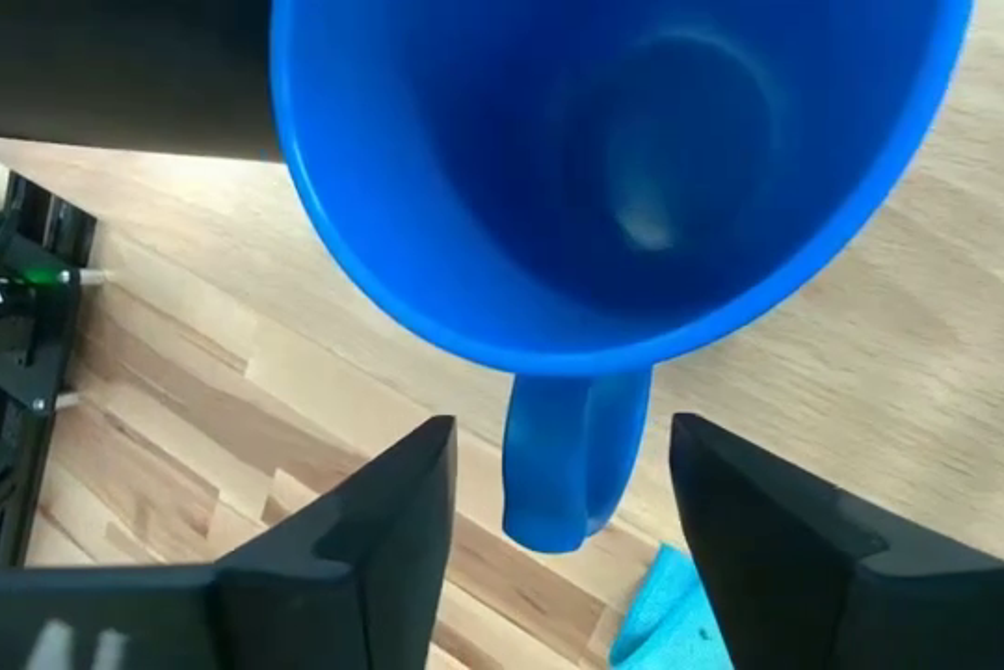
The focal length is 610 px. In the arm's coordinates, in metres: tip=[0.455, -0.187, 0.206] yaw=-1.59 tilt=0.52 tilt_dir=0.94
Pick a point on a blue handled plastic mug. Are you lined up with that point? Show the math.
Blue handled plastic mug: pixel (590, 168)
Where the gripper would land: (569, 438)
Error right in the image ~ -0.013 m (as if seen from straight overhead; perspective puts the point's pixel right of the landing spot)
Error up in the image ~ 0.059 m
Image right, in the arm's axes = (cos(yaw), sin(yaw)) = (cos(-1.59), sin(-1.59)) = (-0.019, -1.000)
Image up, in the arm's axes = (-sin(yaw), cos(yaw)) = (1.000, -0.019)
Move = error right * image right + error up * image up = -0.013 * (-0.019, -1.000) + 0.059 * (1.000, -0.019) = (0.059, 0.012) m
New position = tip + move = (0.455, -0.187) + (0.059, 0.012) = (0.514, -0.175) m
Length of the move = sqrt(0.059**2 + 0.012**2) = 0.060 m
Lined up (within 0.02 m)? 0.060 >= 0.02, so no
